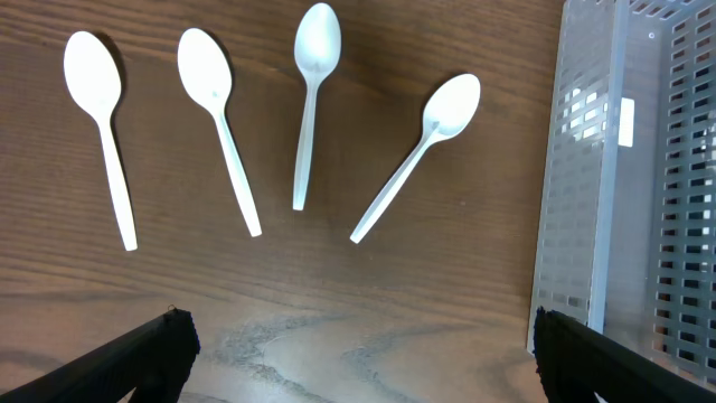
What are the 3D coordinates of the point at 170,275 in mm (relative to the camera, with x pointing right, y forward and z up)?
(-145, 276, -56)

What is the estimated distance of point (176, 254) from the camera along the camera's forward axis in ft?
0.91

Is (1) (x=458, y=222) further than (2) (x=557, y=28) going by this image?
No

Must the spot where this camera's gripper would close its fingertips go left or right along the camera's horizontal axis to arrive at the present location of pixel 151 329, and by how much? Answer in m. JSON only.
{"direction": "left", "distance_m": 0.045}

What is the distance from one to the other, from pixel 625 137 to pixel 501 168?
122 millimetres

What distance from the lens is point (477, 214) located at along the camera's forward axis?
0.31 m

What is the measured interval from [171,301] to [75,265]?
76mm

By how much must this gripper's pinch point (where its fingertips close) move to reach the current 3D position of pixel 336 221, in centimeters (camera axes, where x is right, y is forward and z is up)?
(-1.9, 19.8, 1.9)

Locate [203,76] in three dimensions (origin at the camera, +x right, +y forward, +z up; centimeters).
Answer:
(-12.6, 28.8, 10.0)

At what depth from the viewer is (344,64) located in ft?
1.01

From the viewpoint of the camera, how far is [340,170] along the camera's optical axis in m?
0.30

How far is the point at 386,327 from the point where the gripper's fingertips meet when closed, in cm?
20.5

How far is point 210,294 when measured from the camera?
27.8 cm

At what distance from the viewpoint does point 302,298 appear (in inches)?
11.20

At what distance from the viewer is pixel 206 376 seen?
10.69 inches

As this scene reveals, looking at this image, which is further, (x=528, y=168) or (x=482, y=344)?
(x=528, y=168)

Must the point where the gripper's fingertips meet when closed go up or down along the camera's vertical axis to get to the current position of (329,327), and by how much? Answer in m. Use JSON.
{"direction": "down", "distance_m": 0.064}

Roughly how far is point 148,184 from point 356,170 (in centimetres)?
16.3

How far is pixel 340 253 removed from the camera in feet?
0.95

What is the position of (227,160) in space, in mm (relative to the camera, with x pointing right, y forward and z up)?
(-105, 287, 33)

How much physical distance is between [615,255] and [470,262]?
0.13 meters

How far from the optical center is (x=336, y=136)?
0.30m

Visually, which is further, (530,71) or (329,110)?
(530,71)

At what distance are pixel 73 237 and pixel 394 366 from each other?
265 mm

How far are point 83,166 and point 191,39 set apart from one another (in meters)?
0.13
